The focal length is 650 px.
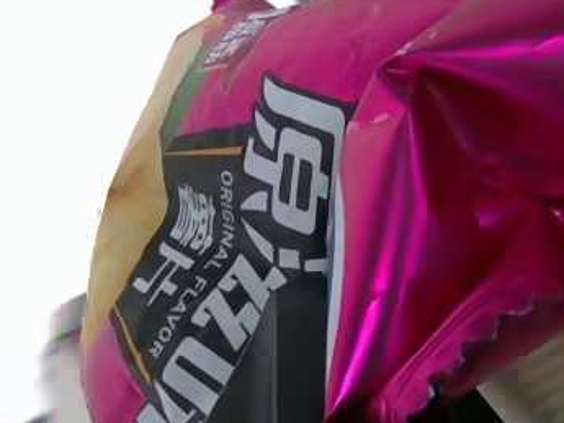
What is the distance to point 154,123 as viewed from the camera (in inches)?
6.20

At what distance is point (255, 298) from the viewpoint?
0.103m

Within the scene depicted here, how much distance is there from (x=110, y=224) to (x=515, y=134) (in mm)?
118

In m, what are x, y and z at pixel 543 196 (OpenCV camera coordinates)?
(0.025, -0.001, 0.062)

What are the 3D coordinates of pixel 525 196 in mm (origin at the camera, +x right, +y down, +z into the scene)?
(23, -1, 62)

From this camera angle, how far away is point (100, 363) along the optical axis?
140mm

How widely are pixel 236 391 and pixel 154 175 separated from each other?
3.32 inches

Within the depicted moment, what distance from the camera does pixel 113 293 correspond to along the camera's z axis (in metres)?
0.144

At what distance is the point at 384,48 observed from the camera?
87 millimetres

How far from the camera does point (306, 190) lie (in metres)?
0.095

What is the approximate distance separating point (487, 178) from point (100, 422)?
0.104 metres

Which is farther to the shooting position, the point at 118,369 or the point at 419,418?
the point at 118,369

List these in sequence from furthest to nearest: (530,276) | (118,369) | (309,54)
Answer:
1. (118,369)
2. (309,54)
3. (530,276)

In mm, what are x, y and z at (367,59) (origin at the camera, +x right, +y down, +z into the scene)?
(12, -21, 90)

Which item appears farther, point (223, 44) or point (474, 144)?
point (223, 44)

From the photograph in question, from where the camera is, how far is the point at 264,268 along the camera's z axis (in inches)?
4.01

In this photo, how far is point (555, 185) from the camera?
0.200 feet

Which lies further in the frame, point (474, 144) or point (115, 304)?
point (115, 304)

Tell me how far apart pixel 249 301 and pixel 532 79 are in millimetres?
59

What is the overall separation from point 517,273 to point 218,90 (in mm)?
82

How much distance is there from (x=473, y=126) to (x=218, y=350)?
0.063 meters

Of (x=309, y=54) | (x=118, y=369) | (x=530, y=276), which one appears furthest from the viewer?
(x=118, y=369)

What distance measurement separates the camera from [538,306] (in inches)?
2.39
